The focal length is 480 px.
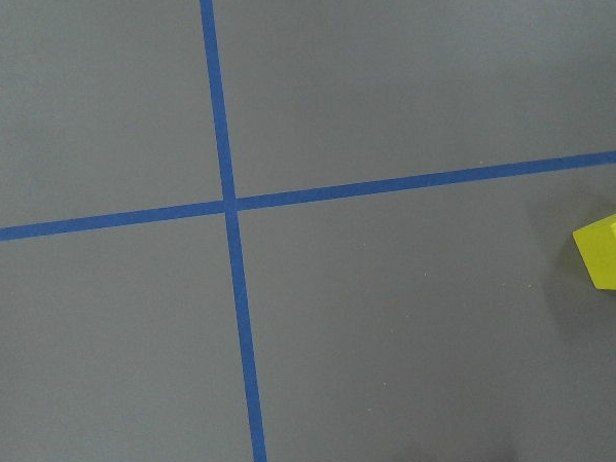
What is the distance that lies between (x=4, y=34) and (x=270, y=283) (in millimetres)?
297

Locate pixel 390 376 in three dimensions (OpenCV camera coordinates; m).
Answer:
(0.064, 0.113, 0.372)

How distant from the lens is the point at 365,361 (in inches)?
14.68

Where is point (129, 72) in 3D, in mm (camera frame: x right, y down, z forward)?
(-144, -128, 387)

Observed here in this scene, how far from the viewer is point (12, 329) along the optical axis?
0.371 meters

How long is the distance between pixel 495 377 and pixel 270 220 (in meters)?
0.215

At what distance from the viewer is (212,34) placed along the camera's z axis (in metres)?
0.390

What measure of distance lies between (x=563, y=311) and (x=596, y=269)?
0.042m

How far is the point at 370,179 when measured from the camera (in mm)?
383

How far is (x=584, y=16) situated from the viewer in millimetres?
395

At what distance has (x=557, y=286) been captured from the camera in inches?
14.91

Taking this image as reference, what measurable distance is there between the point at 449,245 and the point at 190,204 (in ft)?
0.685

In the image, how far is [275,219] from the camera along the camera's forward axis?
1.246 feet

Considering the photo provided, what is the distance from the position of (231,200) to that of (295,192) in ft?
0.168

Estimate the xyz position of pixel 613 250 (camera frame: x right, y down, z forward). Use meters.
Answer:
(0.217, 0.014, 0.338)

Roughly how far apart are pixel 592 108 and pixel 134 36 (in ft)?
1.240

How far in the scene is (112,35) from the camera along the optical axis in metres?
0.389

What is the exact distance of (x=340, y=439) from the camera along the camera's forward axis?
368 millimetres
